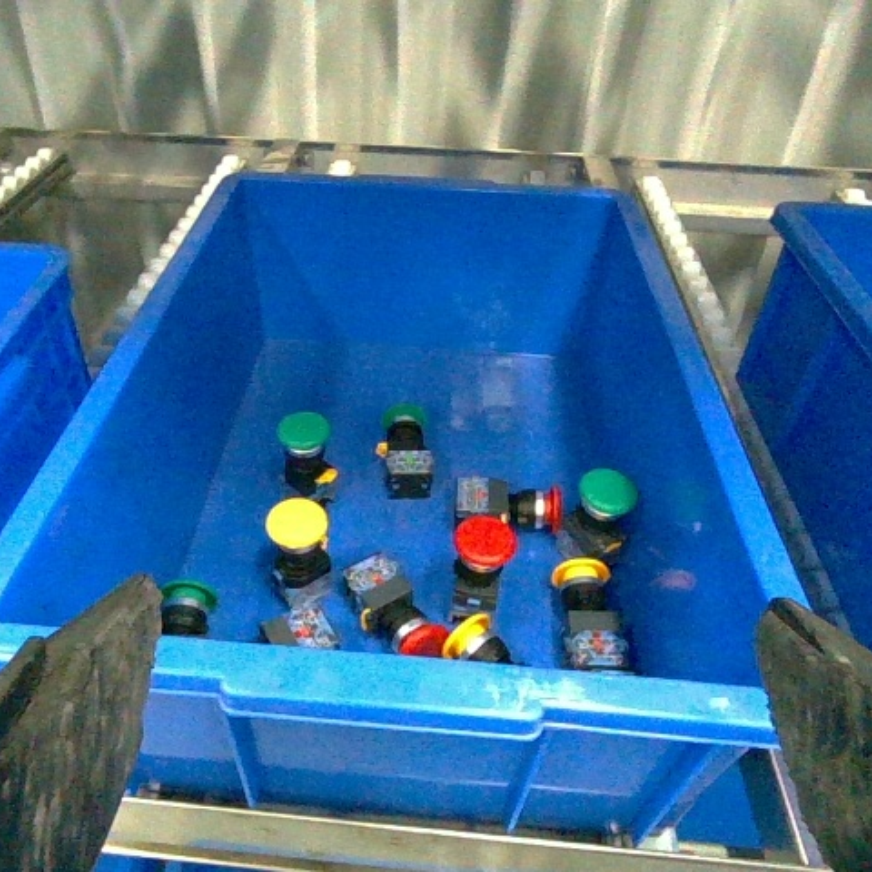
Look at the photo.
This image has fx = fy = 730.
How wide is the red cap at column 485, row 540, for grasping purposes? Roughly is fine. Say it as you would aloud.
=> forty millimetres
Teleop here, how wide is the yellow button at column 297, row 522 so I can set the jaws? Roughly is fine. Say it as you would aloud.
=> forty millimetres
